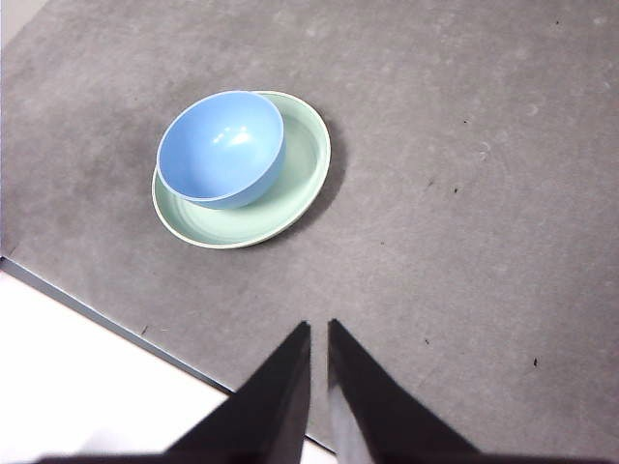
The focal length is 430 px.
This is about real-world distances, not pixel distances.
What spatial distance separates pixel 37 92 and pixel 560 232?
2.325ft

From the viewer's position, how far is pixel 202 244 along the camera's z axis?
432 mm

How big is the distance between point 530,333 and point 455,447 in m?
0.321

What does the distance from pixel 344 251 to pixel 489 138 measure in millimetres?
184

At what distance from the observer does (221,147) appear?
1.620 feet

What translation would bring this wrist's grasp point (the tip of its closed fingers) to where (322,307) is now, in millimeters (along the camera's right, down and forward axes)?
(4, 41, 273)

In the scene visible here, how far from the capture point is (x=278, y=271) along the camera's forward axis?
42.3cm

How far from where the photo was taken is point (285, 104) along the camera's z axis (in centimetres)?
49.8

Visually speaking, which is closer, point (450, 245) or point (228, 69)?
point (450, 245)

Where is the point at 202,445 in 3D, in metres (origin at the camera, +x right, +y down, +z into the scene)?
(-0.018, 0.033, 0.068)

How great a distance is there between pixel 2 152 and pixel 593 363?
727mm

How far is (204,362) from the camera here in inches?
15.71

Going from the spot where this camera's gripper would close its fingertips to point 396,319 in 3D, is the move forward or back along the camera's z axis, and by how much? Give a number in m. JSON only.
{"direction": "forward", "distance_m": 0.253}

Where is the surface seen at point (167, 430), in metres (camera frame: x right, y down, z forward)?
(-0.129, 0.173, 0.379)

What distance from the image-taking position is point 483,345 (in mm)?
352

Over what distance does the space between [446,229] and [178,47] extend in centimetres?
45.9

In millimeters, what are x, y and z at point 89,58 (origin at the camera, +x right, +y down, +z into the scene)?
(-340, -257, 654)

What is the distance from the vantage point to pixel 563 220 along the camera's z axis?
15.04 inches

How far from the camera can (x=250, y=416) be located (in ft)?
0.248

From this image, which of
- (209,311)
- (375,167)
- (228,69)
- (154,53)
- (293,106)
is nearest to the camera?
(209,311)

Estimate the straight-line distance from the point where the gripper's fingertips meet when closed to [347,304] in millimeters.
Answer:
272

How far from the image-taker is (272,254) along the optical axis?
0.433 metres

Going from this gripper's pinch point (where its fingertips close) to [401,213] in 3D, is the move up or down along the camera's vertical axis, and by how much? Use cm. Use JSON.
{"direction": "up", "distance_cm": 4.7}

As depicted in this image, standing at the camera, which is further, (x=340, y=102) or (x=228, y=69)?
(x=228, y=69)

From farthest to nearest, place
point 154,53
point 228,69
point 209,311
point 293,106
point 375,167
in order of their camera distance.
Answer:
point 154,53, point 228,69, point 293,106, point 375,167, point 209,311

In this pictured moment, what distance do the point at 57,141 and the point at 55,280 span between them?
0.211 m
